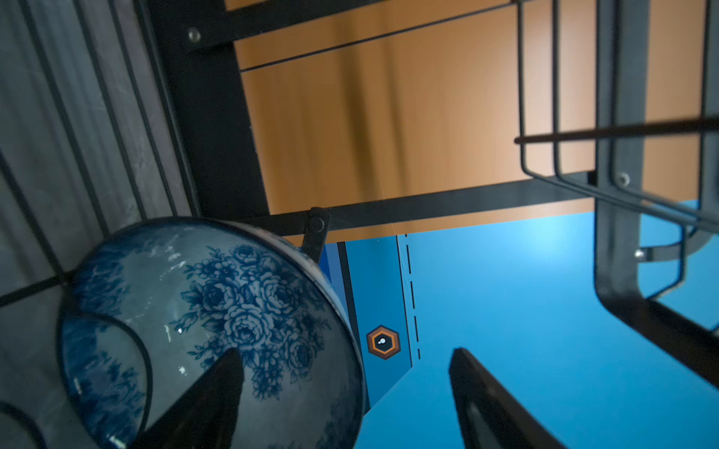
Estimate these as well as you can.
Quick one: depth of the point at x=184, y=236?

10.3 centimeters

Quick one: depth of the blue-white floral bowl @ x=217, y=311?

13.3 centimeters

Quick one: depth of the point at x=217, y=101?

14.2 centimeters

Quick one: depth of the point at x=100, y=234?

11.9 centimeters

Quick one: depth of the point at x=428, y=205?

12.9 centimeters

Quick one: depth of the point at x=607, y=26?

10.1 centimeters

